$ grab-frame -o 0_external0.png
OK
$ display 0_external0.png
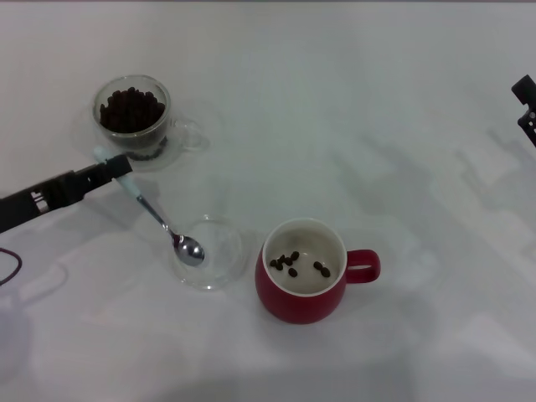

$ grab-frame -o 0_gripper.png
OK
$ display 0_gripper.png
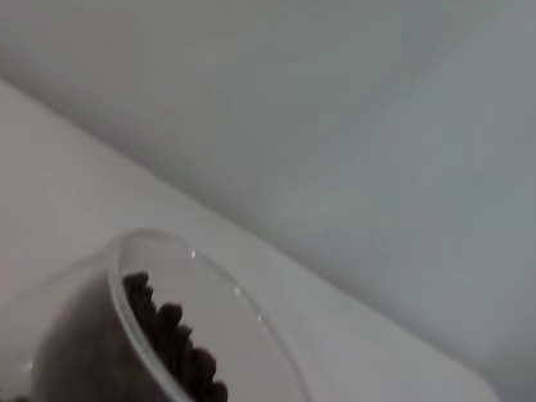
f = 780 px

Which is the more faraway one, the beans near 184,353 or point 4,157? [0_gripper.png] Point 4,157, it's more distant.
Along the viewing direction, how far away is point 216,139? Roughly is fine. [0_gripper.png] About 54 centimeters.
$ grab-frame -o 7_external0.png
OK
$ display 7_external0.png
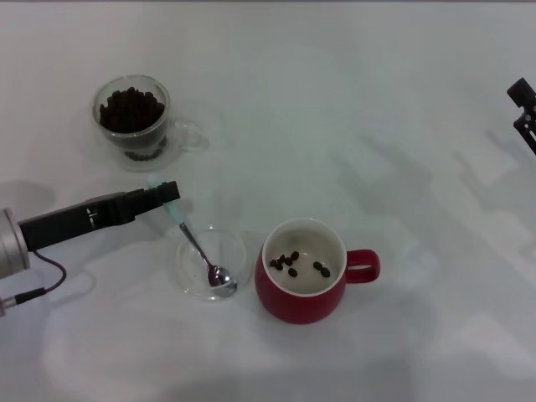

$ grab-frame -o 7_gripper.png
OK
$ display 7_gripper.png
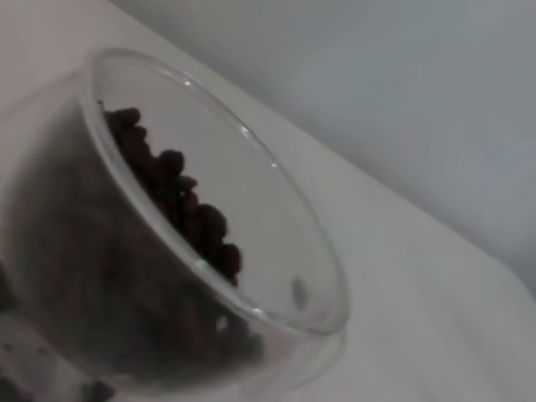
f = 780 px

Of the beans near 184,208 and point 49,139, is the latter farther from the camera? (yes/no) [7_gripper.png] no
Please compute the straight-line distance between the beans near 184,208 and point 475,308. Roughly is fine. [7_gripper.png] My estimate is 48 centimeters.
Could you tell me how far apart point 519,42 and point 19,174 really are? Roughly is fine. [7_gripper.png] 51 centimeters or so.
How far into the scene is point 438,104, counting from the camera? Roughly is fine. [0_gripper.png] Maybe 59 centimeters.
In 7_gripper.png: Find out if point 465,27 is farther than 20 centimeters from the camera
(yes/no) yes
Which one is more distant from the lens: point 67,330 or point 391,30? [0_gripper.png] Looks like point 391,30.
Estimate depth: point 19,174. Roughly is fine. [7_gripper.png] It's about 18 centimeters away.
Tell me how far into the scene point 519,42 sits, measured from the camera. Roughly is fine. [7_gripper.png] Around 61 centimeters.
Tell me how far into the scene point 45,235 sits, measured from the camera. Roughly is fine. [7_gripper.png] I'd estimate 17 centimeters.
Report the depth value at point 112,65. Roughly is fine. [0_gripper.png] That's 47 centimeters.
